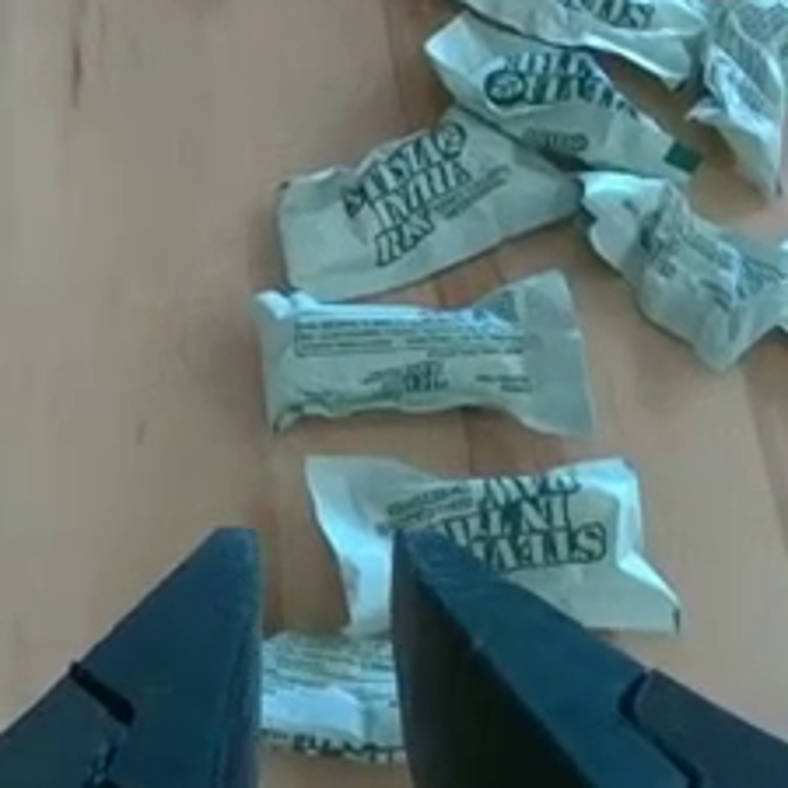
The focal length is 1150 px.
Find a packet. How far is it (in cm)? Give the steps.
Pixel: (495, 351)
Edges: (264, 374), (582, 350)
Apparent span = sqrt((582 - 264)^2 + (374 - 350)^2) = 319 px
Actual span ≈ 5.4 cm
Depth = focal length * actual span / apparent span = 1150 * 5.4 / 319 = 19.5 cm
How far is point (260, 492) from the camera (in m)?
0.190
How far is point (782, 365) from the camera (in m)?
0.208
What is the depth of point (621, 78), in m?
0.228
